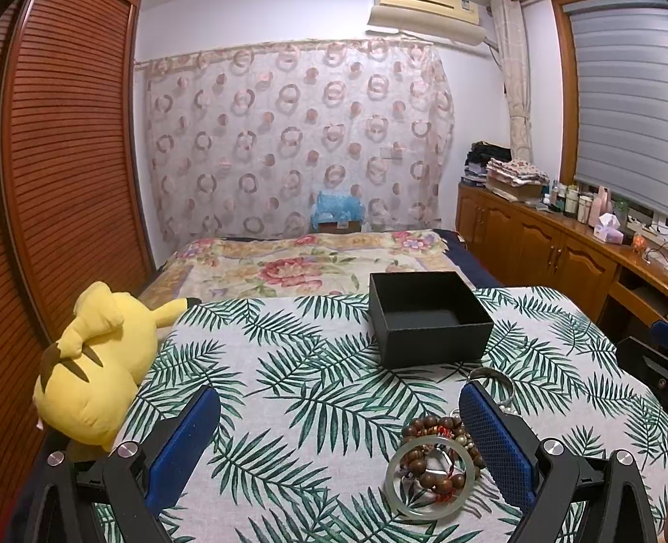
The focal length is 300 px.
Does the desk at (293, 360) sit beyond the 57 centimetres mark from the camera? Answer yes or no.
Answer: No
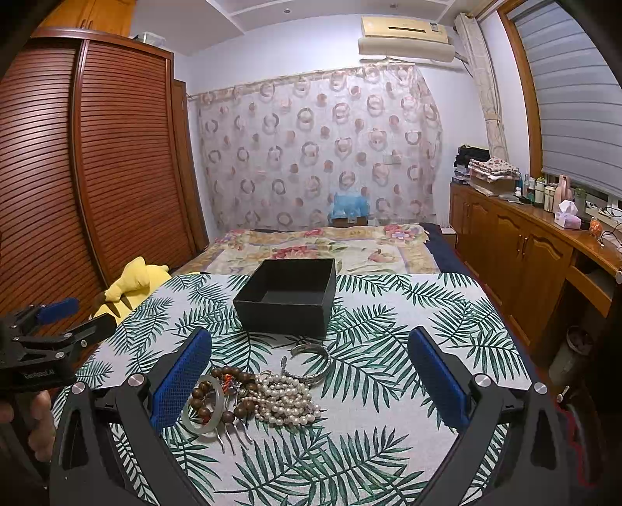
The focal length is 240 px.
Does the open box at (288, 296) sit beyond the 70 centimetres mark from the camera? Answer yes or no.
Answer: No
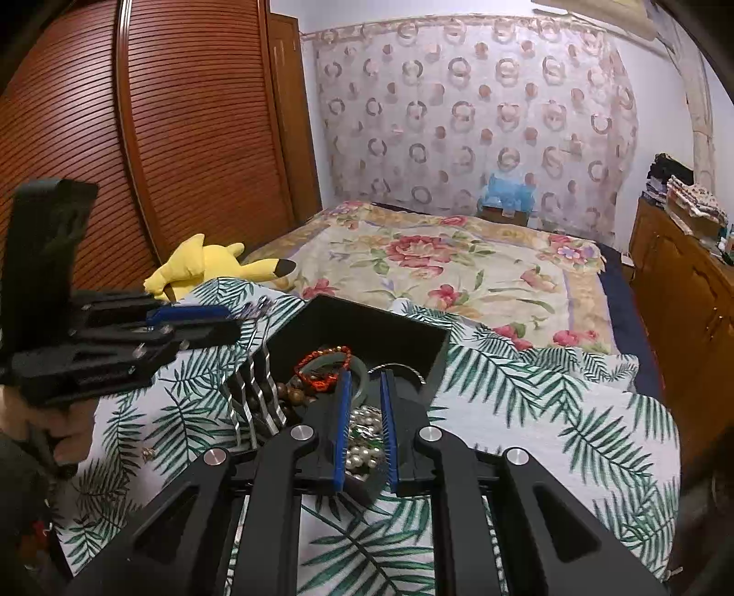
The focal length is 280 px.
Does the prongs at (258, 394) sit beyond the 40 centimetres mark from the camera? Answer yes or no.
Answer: No
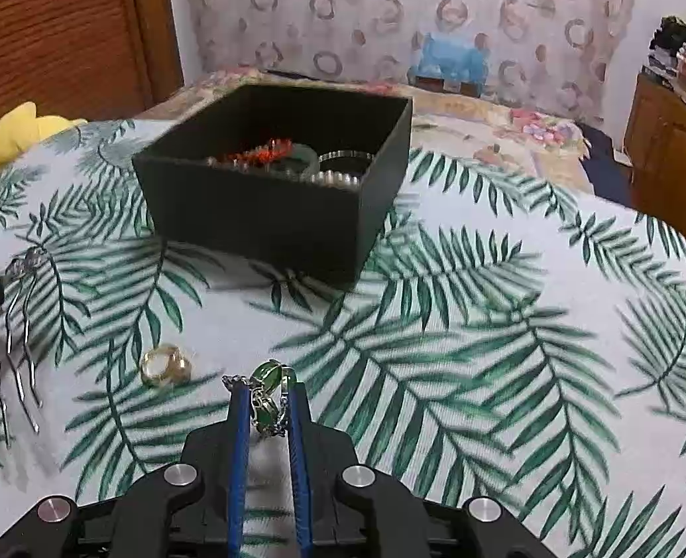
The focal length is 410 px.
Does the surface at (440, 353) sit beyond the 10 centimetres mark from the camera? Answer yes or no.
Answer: Yes
